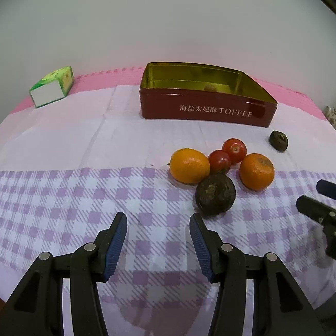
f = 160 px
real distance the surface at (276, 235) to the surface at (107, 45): 57.9 cm
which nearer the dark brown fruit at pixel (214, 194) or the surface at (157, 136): The dark brown fruit at pixel (214, 194)
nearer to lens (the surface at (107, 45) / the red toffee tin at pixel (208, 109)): The red toffee tin at pixel (208, 109)
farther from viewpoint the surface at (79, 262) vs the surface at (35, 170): The surface at (35, 170)
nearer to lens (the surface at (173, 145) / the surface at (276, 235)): The surface at (276, 235)
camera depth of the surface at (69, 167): 17.2 cm
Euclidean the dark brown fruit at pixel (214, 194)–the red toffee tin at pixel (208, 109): 14.4 cm
